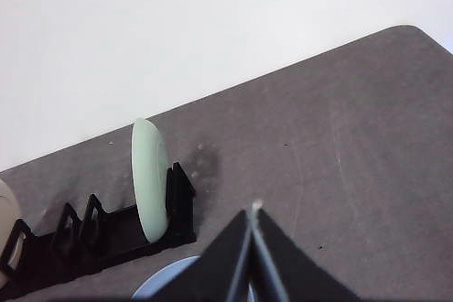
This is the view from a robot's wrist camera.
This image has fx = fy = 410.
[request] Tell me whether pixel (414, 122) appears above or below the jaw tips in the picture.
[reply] Above
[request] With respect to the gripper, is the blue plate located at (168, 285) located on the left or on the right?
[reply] Left
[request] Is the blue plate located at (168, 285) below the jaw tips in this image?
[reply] Yes
